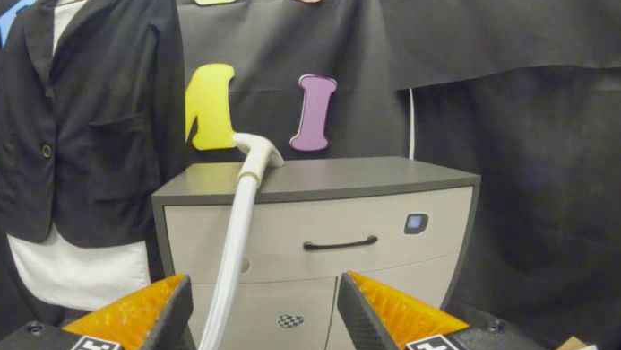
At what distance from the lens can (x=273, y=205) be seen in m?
0.377

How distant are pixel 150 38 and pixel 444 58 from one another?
2.609 feet

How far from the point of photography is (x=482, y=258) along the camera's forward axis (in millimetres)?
764

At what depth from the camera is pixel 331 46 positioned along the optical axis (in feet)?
3.056

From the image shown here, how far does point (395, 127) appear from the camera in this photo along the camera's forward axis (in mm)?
1020

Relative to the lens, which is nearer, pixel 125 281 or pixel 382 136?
pixel 125 281

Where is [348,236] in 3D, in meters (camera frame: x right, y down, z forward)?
(0.057, 0.102, 0.412)

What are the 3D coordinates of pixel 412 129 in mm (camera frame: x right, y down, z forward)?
(386, -188, 1022)

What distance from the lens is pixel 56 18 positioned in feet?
1.026

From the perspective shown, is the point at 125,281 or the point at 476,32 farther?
the point at 476,32

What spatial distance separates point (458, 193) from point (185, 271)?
452 mm

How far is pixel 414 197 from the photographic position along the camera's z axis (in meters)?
0.424

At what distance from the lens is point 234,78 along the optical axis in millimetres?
869

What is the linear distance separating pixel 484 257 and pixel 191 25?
4.283ft

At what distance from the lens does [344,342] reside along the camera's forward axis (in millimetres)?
470

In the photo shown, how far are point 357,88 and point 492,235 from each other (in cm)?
72.6
